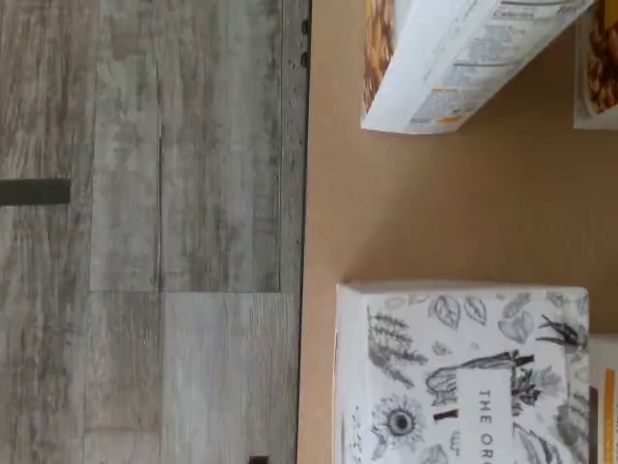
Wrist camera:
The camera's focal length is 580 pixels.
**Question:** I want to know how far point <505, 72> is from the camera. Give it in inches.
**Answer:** 9.5 in

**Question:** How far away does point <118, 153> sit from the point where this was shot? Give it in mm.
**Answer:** 420 mm

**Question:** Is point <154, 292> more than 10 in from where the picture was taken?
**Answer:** Yes

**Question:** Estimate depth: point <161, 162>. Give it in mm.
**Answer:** 421 mm

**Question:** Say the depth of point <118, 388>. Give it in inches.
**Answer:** 16.1 in

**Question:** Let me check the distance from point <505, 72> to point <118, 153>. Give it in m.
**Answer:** 0.284 m

